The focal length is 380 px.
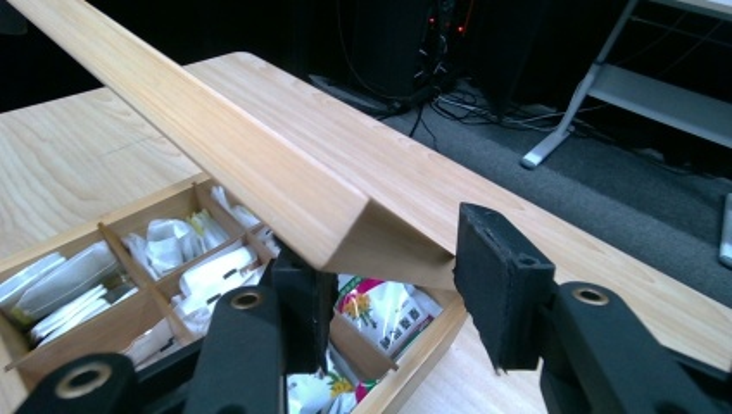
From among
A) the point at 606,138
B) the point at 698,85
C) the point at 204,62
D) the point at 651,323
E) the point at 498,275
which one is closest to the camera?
the point at 498,275

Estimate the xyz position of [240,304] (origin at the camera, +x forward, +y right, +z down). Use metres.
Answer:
(0.068, -0.023, 0.018)

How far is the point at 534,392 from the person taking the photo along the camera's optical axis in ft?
0.932

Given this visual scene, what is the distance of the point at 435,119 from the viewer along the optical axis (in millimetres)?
1888

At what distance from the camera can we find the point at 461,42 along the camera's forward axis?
2.035 metres

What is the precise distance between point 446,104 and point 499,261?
2056 mm

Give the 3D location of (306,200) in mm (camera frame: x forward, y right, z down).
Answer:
(67, -11, -1)

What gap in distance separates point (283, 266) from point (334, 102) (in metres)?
0.526

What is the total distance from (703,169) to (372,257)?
235.0 cm

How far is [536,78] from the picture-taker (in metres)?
1.936

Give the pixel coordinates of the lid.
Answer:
(214, 130)

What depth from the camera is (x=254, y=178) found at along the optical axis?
7.2 cm

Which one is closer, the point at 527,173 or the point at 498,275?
the point at 498,275

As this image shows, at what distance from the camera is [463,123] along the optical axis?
189.1 cm

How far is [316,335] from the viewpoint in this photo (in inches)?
2.91

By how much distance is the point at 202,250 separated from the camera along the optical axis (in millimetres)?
285

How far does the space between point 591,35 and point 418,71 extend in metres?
0.804

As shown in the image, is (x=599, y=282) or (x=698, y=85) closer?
(x=599, y=282)
